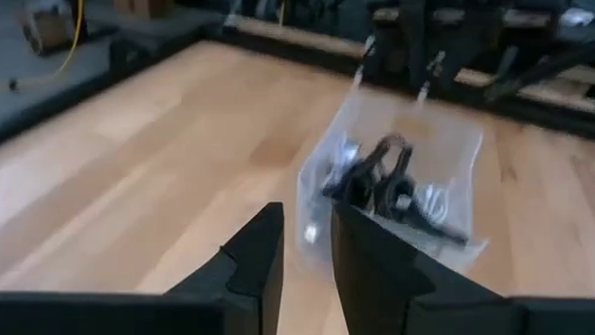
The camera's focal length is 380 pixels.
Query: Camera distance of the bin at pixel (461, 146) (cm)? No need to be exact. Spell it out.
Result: Forty-three centimetres.
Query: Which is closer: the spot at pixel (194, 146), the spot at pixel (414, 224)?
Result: The spot at pixel (414, 224).
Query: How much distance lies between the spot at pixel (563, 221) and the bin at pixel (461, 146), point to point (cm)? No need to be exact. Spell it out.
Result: Fifteen centimetres.
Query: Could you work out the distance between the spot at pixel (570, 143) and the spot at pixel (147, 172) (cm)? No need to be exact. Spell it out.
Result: Sixty-four centimetres.
